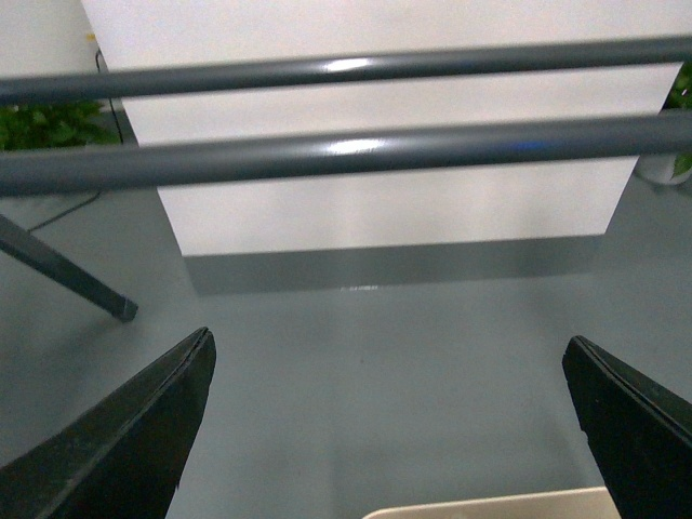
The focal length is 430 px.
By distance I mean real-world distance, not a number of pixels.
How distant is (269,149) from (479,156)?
118 mm

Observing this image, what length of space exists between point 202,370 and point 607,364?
0.08 meters

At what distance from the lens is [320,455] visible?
2.338 ft

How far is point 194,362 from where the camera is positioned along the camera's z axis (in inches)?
3.41

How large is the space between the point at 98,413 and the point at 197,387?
0.02m

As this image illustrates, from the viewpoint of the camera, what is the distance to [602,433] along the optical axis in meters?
0.09

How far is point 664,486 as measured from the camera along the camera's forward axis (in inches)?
2.80

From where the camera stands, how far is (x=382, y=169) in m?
0.25

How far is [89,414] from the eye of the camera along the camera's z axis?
0.07 metres

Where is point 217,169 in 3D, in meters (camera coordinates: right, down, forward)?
(-0.071, -0.054, 0.240)

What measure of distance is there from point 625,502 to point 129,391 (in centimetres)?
9.3

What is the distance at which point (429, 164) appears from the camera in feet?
0.82

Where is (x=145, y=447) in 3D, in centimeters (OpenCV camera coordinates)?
(-3.4, 3.1, 7.2)

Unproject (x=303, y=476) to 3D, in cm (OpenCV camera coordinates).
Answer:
(-6.8, 33.7, 68.8)

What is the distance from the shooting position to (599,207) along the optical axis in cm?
86.5

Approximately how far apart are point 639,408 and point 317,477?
69.3 cm

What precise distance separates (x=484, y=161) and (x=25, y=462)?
0.24m

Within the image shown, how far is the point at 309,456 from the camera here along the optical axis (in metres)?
0.71
